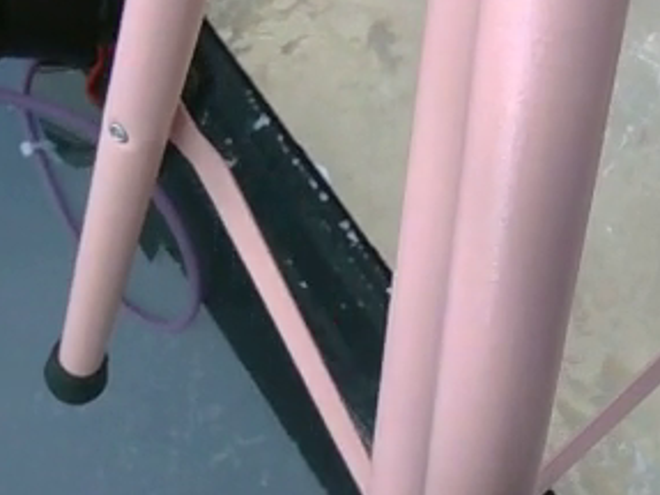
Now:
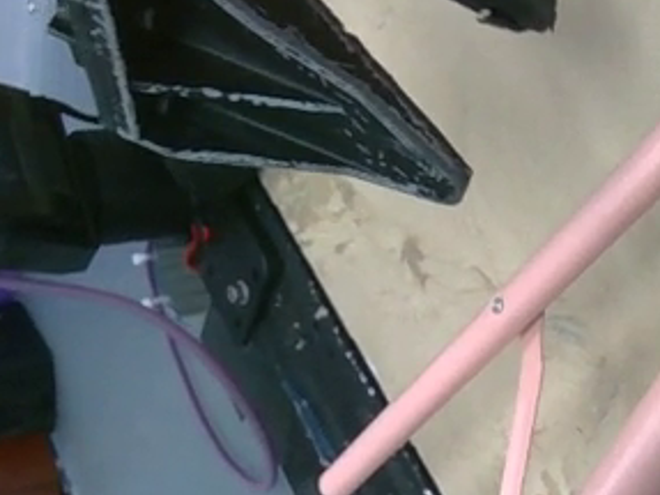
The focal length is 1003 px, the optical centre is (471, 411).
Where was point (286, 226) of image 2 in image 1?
[216, 35]
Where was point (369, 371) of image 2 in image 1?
[320, 177]
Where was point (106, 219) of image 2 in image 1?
[11, 23]
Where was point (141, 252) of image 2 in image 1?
[15, 93]
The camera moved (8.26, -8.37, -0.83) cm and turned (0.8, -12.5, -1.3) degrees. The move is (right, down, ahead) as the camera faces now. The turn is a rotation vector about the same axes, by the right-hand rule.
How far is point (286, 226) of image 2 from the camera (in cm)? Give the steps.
Match in image 1: (216, 35)
Lens distortion: small
Corrected for the turn = (216, 35) rotated by (-0.8, 12.5, 1.3) degrees = (449, 59)
Shift in y = 59 − 226 = -167 px
Pixels from centre = 59 − 411 = -352 px
Depth = (focal length × move down − pixels from centre × move ahead) / shift = (1003 × (-8.37) − (-352) × (-0.83)) / (-167) = (-8395.11 − 292.16) / (-167) = -8687.27 / (-167) = 52.0 cm
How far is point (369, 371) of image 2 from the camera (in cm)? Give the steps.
Match in image 1: (320, 177)
Lens distortion: small
Corrected for the turn = (320, 177) rotated by (-0.8, 12.5, 1.3) degrees = (545, 193)
Shift in y = 193 − 371 = -178 px
Pixels from centre = 193 − 411 = -218 px
Depth = (focal length × move down − pixels from centre × move ahead) / shift = (1003 × (-8.37) − (-218) × (-0.83)) / (-178) = (-8395.11 − 180.94) / (-178) = -8576.05 / (-178) = 48.2 cm
